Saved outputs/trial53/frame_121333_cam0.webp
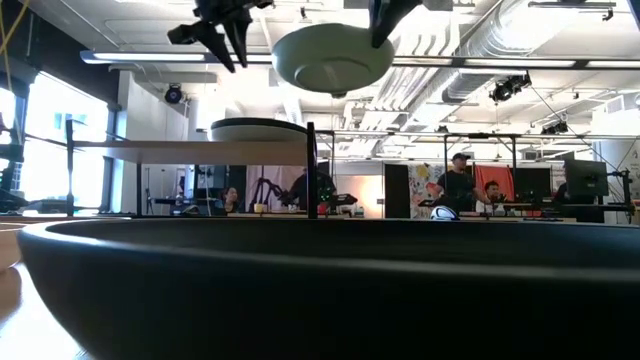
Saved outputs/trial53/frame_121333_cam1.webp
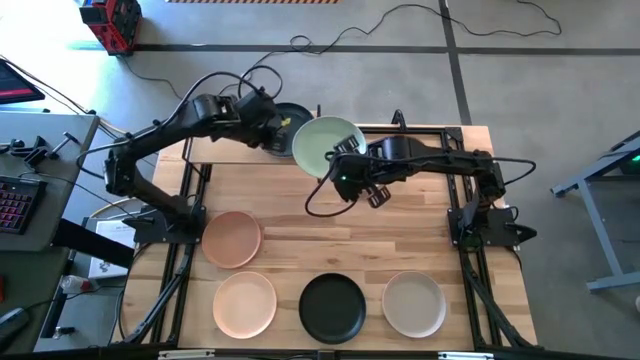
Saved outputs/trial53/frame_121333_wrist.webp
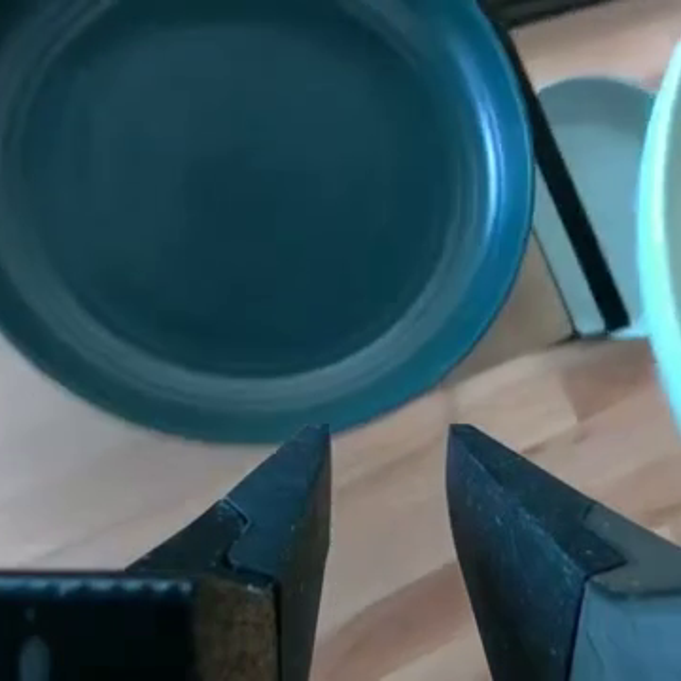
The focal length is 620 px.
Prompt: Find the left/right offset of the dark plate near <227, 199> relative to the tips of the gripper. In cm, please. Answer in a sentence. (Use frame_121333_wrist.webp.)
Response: It's 5.0 cm left.

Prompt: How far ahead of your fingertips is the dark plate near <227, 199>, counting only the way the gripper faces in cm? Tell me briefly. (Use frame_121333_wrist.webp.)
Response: Estimated 12.3 cm.

